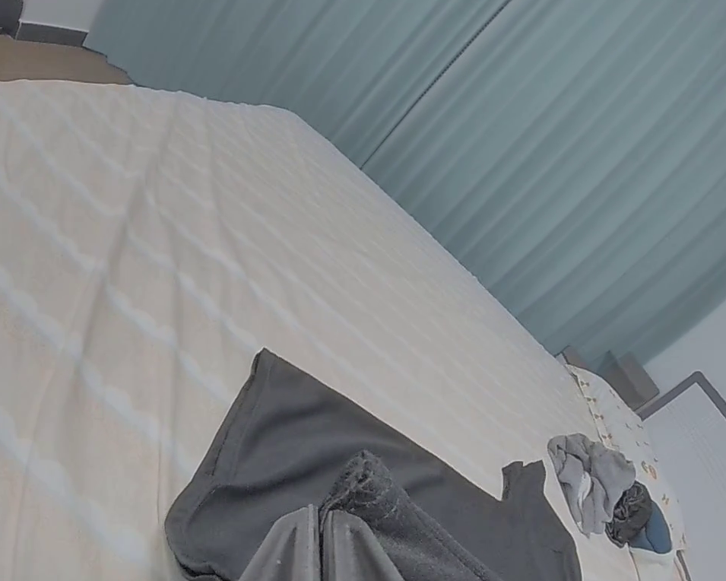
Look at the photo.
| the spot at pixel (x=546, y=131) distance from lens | 1.54 m. |
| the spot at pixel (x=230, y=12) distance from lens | 1.56 m. |
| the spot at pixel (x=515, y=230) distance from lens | 1.70 m. |
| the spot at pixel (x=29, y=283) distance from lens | 0.24 m. |
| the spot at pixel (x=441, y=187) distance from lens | 1.68 m. |
